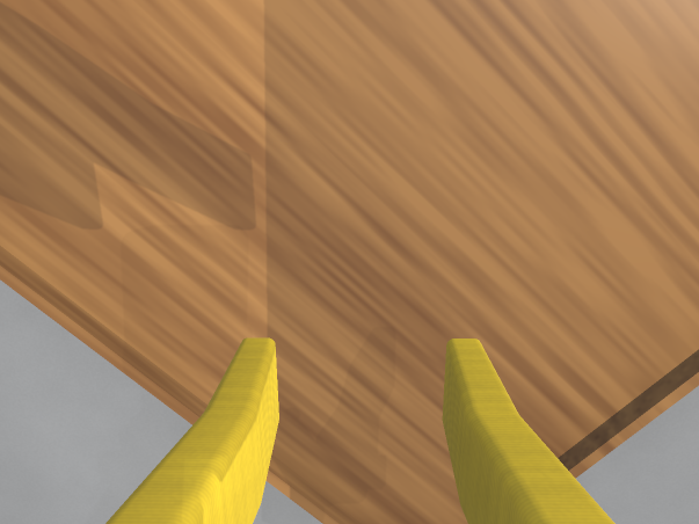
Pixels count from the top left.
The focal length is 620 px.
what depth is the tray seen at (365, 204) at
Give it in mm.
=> Roughly 171 millimetres from the viewpoint.
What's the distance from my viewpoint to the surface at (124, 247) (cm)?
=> 18 centimetres or so.
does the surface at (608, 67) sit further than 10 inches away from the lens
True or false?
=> False.
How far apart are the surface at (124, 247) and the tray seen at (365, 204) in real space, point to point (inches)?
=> 3 inches
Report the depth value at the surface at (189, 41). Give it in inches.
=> 6 inches, roughly.
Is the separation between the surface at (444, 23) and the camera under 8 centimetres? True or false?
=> False.
